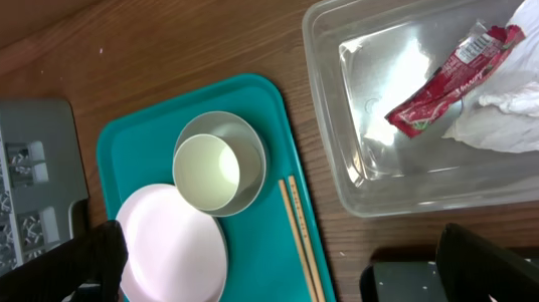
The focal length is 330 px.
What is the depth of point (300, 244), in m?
0.38
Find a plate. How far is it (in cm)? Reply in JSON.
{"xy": [178, 262], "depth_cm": 43.3}
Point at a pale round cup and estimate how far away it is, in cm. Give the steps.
Location: (216, 162)
Endpoints: (181, 193), (245, 140)
Apparent size = sqrt((245 - 181)^2 + (193 - 140)^2) = 83 px
True size ≈ 8.5 cm
Distance from the camera = focal length * true size / apparent size = 330 * 8.5 / 83 = 33.8 cm
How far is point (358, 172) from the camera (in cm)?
36.2
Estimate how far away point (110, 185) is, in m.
0.48
